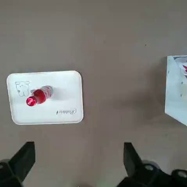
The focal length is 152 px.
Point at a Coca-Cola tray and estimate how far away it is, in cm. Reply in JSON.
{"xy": [62, 114], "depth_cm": 65.0}
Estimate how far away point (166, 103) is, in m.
0.63
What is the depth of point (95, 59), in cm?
60.7
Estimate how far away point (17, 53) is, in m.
0.60
